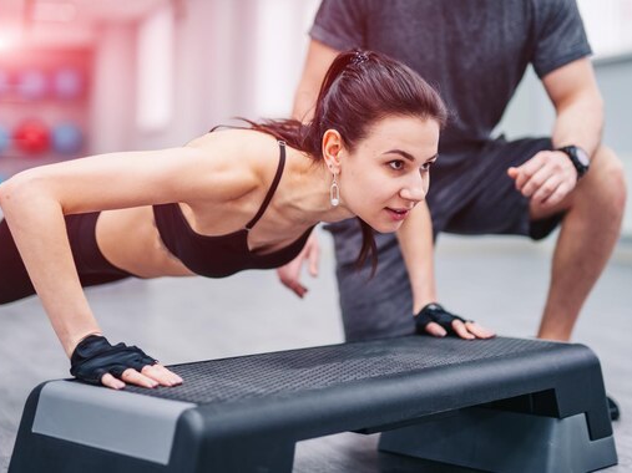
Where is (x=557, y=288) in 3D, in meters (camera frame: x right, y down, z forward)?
(0.51, 0.11, 1.89)

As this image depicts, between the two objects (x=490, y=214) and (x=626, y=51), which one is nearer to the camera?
(x=490, y=214)

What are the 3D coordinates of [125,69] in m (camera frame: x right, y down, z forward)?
(-2.30, -2.02, 10.90)

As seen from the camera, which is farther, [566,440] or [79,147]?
[79,147]

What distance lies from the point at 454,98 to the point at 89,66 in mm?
10047

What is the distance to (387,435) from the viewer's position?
1.56 m

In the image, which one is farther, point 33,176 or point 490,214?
point 490,214

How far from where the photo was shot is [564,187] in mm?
1561

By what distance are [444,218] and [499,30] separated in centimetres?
42

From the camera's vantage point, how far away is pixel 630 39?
5.66 meters

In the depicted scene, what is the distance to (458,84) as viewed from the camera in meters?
1.99

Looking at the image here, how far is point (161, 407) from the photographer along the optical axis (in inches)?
39.2

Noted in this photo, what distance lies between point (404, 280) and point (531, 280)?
9.35 feet

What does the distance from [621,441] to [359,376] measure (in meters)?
0.65

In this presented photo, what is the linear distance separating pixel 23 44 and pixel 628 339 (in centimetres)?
984

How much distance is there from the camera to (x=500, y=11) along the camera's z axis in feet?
6.22

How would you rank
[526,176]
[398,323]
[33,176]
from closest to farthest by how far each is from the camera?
[33,176] → [526,176] → [398,323]

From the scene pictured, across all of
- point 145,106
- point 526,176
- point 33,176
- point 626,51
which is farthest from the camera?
point 145,106

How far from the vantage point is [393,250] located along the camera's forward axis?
1991mm

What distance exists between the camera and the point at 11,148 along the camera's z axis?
34.9 feet

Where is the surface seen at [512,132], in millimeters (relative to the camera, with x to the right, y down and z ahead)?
(1492, -788, 6805)

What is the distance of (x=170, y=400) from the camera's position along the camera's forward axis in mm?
1018

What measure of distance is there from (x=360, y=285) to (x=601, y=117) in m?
0.61
